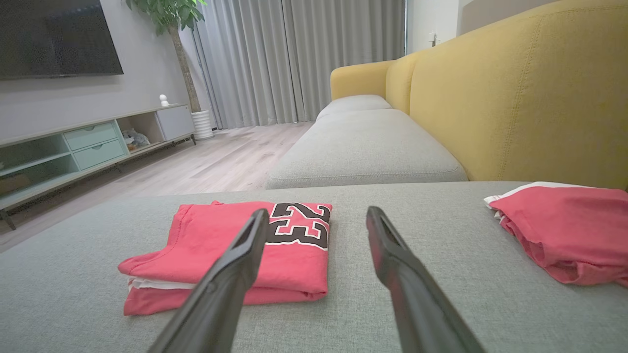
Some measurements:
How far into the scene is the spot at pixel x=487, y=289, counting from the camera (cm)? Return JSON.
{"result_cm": 21.7}
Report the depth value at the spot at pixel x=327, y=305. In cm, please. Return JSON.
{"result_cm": 22.0}
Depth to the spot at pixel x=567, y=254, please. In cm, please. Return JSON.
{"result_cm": 21.0}
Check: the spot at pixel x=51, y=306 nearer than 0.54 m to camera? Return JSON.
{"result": true}
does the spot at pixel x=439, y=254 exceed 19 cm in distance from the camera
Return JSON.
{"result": true}
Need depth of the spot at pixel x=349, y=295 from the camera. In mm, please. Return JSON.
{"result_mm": 227}
